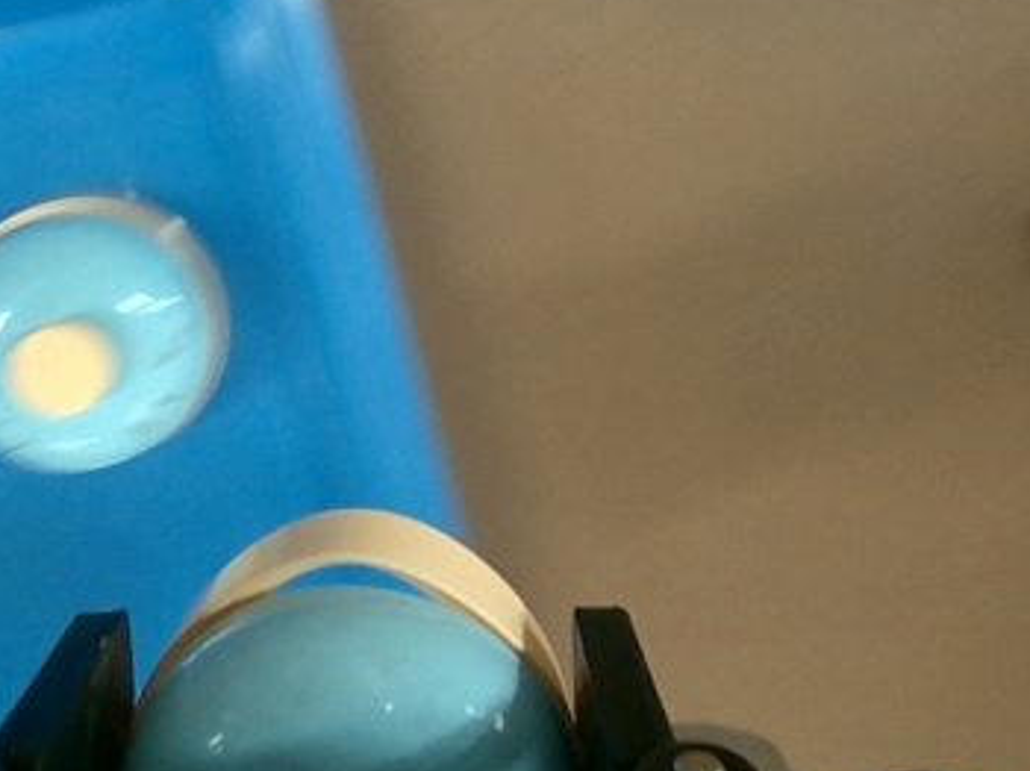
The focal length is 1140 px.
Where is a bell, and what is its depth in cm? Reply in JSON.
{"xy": [348, 766], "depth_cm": 12.4}
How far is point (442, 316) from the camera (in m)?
0.292
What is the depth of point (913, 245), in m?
0.305
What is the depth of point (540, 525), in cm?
30.5
